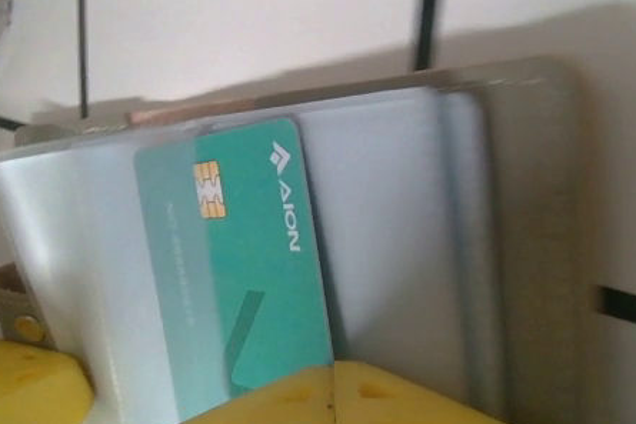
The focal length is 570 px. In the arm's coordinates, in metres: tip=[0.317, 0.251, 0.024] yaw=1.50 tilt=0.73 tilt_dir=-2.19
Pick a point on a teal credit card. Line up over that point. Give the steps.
Teal credit card: at (226, 196)
Spot straight below the gripper: (377, 368)
Offset right in the image ≈ -0.024 m
Offset up in the image ≈ 0.031 m
Image right, in the arm's axes = (cos(yaw), sin(yaw)) = (cos(1.50), sin(1.50)) = (0.071, 0.997)
Image up, in the arm's axes = (-sin(yaw), cos(yaw)) = (-0.997, 0.071)
Move = offset right × image right + offset up × image up = -0.024 × (0.071, 0.997) + 0.031 × (-0.997, 0.071) = (-0.033, -0.022) m
Goal = tip + move = (0.317, 0.251) + (-0.033, -0.022) = (0.284, 0.229) m
Distance to move = √((-0.033)² + (-0.022)²) = 0.040 m
Lined up to begin with (within 0.02 m)? 0.040 ≥ 0.02, so no
